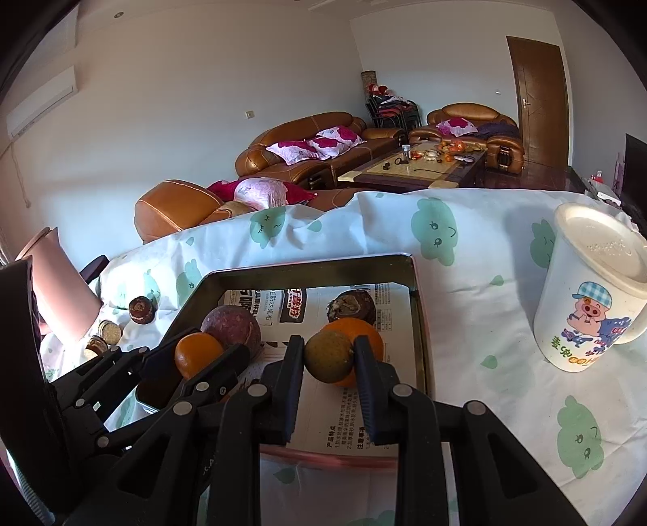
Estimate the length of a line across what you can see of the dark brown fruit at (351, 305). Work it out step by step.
Actual size ≈ 3.6 cm
Edges: (329, 304), (375, 307)
Size in the image = sqrt((375 - 329)^2 + (307 - 304)^2) = 46 px
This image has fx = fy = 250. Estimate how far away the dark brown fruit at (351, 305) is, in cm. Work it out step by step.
Distance = focal length * actual size / size in the image = 250 * 3.6 / 46 = 19.6 cm
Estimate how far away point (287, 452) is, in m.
0.093
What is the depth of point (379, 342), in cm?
14.8
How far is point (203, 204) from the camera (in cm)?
108.0
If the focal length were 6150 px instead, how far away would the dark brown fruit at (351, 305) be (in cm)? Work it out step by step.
Distance = focal length * actual size / size in the image = 6150 * 3.6 / 46 = 481.3 cm
